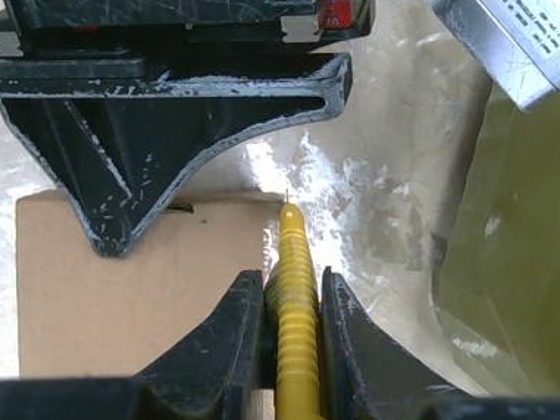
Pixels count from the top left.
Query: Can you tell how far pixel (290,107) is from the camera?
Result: 14.9 cm
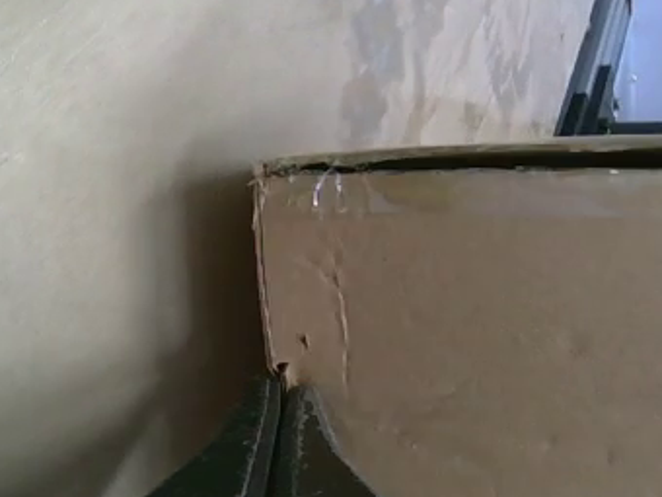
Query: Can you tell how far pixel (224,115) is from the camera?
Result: 17.0 cm
